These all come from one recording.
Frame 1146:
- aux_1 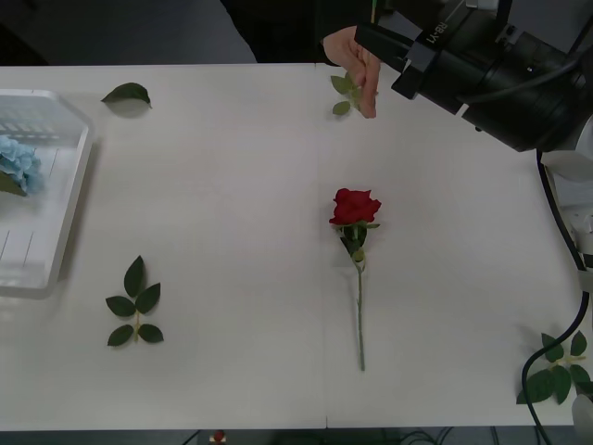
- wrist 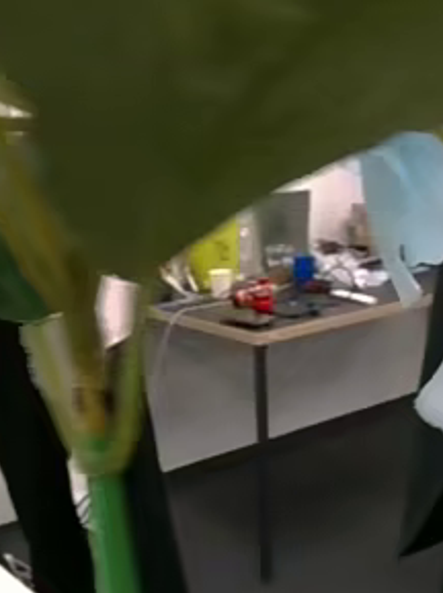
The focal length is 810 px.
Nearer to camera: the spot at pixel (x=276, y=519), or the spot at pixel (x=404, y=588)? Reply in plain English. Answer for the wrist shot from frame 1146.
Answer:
I'd say the spot at pixel (x=404, y=588).
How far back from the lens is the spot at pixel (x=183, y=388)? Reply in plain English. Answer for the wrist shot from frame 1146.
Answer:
Looks like 9.5 ft.
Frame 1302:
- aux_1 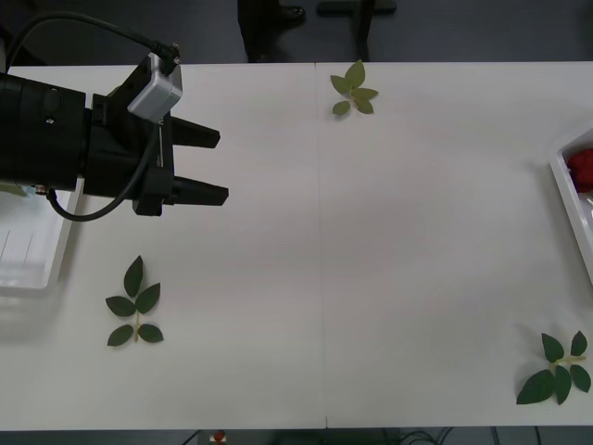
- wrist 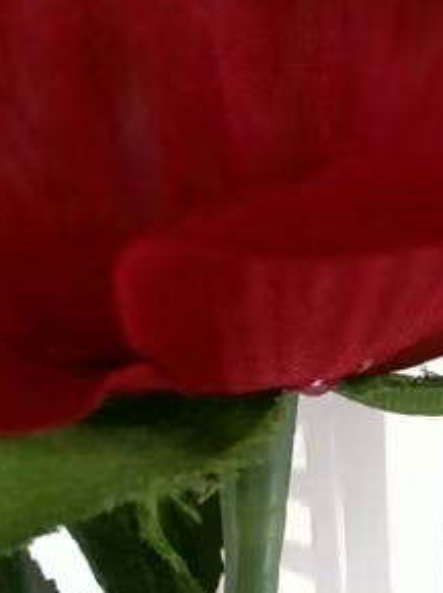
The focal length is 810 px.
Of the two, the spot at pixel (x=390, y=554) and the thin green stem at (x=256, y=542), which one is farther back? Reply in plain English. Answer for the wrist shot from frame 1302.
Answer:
The spot at pixel (x=390, y=554) is deeper.
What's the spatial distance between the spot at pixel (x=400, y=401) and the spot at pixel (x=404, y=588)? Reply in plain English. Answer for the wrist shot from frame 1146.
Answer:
About 5.2 ft.
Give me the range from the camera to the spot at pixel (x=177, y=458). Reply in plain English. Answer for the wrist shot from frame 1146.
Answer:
9.6 ft.
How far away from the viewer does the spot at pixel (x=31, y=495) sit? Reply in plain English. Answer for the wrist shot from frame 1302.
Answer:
That's 0.3 ft.
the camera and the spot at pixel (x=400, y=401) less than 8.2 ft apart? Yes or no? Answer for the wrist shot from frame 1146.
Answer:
no
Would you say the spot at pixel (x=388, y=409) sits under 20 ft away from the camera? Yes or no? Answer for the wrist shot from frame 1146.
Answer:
yes
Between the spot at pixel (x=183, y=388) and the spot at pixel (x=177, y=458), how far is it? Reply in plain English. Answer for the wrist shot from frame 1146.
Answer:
Around 0.9 ft.
